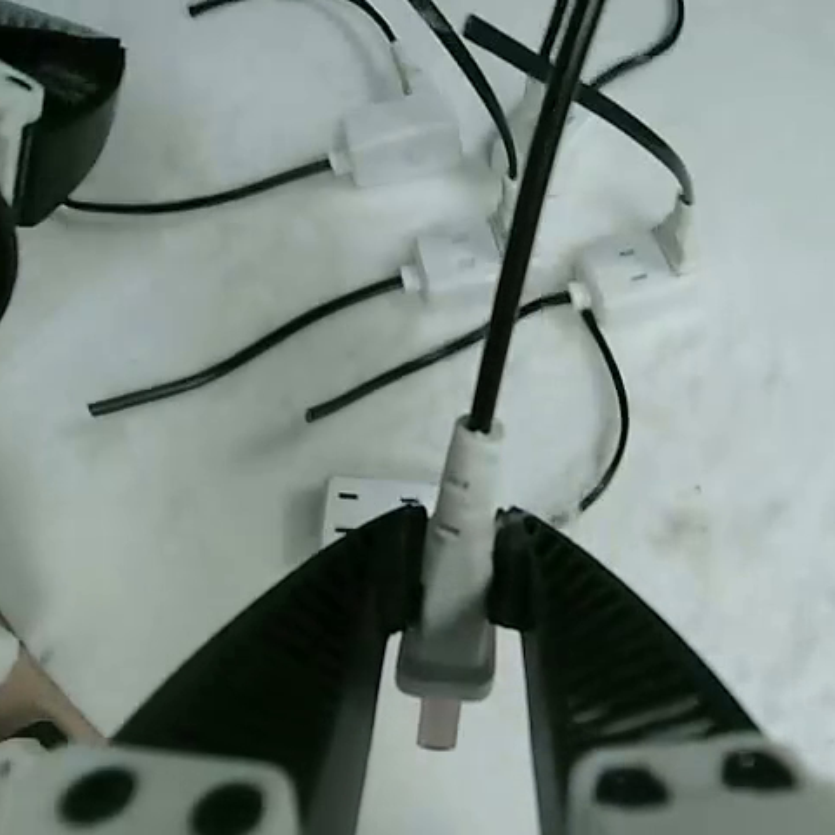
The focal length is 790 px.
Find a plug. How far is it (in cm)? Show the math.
Location: (447, 653)
Opposite edges: (434, 749), (479, 434)
Apparent size = sqrt((479 - 434)**2 + (749 - 434)**2) = 318 px
True size ~ 5.5 cm
Distance = focal length * true size / apparent size = 790 * 5.5 / 318 = 13.7 cm
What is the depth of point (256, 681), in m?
0.091
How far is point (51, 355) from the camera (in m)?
0.321
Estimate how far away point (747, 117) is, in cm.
36.6
